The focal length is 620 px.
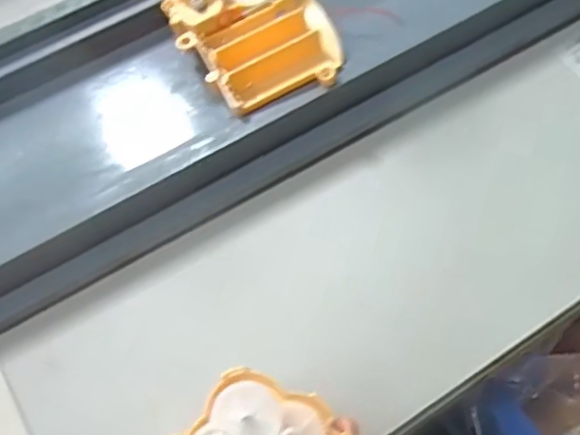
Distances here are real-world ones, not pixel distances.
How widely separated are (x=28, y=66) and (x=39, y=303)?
0.128m

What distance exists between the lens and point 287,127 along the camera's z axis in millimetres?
315

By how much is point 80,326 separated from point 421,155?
0.199m

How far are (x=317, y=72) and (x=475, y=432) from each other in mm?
204

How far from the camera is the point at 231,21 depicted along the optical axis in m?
0.324

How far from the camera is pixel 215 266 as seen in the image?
1.063ft

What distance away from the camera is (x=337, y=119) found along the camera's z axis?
0.327 metres

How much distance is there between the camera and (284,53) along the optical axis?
1.023ft

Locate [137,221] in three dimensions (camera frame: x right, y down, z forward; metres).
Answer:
(-0.075, 0.002, 0.312)

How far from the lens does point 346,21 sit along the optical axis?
0.345m

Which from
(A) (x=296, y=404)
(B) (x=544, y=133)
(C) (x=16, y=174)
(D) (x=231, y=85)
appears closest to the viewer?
(A) (x=296, y=404)

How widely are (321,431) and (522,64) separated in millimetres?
237

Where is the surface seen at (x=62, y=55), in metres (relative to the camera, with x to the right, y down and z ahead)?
(-0.125, -0.089, 0.346)

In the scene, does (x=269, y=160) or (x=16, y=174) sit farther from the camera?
(x=16, y=174)

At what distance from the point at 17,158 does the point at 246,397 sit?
21.9cm

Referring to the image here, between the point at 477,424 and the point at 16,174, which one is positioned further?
the point at 16,174

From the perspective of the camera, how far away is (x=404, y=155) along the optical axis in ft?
1.115

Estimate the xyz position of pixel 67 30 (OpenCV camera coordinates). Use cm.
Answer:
(-12.0, -10.1, 34.0)

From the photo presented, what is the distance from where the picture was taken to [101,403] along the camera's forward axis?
1.002 feet

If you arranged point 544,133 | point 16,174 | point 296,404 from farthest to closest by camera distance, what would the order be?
point 16,174 > point 544,133 > point 296,404

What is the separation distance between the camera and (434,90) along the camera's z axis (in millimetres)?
345

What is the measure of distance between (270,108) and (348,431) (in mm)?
155
